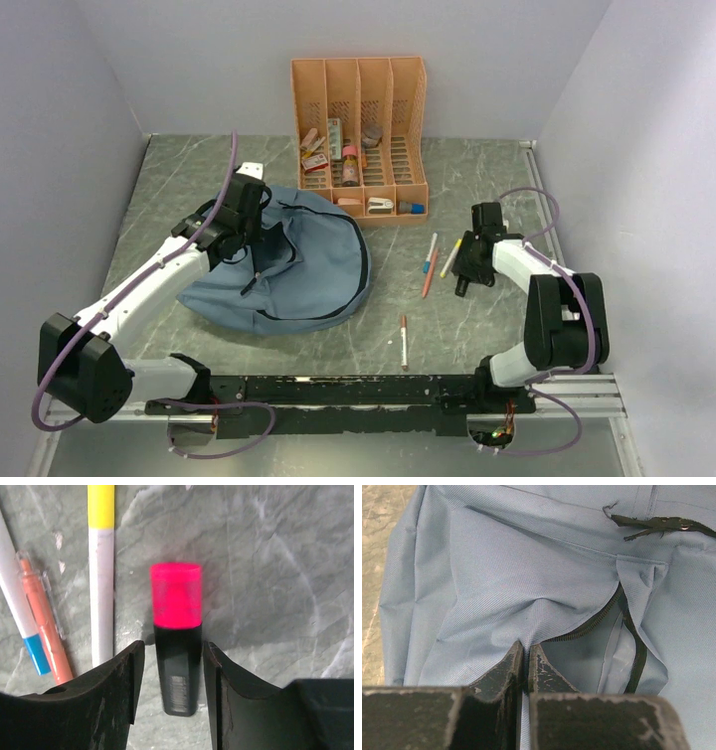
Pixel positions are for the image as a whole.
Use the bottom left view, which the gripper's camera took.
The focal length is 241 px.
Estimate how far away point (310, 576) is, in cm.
12.6
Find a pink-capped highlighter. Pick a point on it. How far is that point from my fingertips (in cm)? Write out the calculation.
Where the fingertips would meet: pixel (173, 646), depth ~ 14.9 cm
Pink-capped highlighter: pixel (177, 651), depth ~ 13.6 cm
Forward = object depth - fingertip depth = 13.6 - 14.9 = -1.3 cm
Right of the fingertips ~ 0.3 cm
Down from the fingertips ~ 0.1 cm
Distance = sqrt(forward**2 + right**2 + down**2) = sqrt((-1.3)**2 + 0.3**2 + 0.1**2) = 1.3 cm
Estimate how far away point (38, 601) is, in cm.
14.0
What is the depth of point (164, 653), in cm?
13.8
